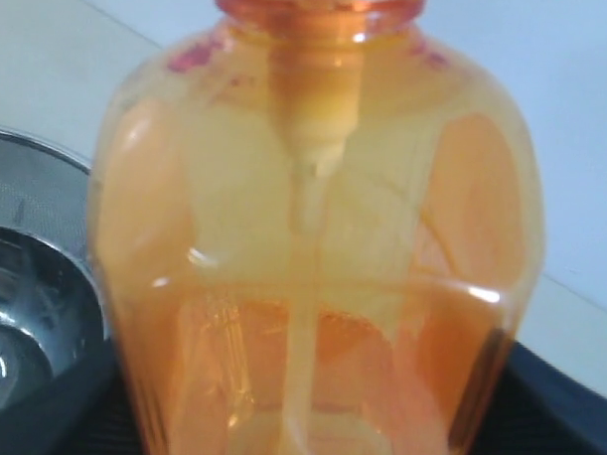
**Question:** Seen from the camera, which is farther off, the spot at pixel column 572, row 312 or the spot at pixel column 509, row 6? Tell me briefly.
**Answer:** The spot at pixel column 572, row 312, by depth.

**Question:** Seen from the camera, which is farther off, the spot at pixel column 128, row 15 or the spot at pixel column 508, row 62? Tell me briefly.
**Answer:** The spot at pixel column 128, row 15, by depth.

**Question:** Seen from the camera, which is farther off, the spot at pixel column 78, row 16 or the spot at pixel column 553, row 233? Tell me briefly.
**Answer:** The spot at pixel column 78, row 16, by depth.

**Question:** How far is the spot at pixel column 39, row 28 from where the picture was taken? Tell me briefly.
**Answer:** Maybe 47.4 centimetres.

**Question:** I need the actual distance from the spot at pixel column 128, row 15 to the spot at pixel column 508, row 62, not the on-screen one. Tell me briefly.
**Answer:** approx 37.8 centimetres

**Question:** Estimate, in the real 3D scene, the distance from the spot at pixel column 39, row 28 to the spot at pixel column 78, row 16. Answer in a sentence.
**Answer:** The distance is about 5.1 centimetres.

